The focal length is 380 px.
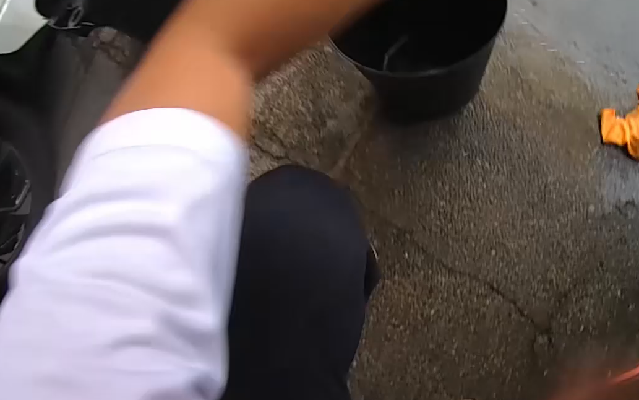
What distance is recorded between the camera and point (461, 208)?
2.065 feet

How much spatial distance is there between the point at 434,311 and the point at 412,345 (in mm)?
77

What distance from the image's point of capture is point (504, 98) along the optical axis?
0.62 meters

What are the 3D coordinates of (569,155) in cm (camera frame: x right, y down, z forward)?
(43.4, -9.8, 56.9)

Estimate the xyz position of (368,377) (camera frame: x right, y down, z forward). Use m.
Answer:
(0.086, 0.336, 0.662)

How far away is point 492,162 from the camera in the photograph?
61.7 centimetres

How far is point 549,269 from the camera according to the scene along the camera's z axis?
1.851ft

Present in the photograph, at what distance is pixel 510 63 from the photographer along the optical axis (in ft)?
2.03

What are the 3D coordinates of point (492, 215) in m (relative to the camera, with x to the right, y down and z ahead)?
(0.297, 0.020, 0.609)

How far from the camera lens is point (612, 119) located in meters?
0.53

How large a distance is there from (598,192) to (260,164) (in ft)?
2.15

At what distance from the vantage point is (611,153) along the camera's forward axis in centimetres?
53.9

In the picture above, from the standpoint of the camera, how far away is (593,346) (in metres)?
0.52

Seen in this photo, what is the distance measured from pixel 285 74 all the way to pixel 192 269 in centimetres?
70.5

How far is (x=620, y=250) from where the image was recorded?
20.41 inches
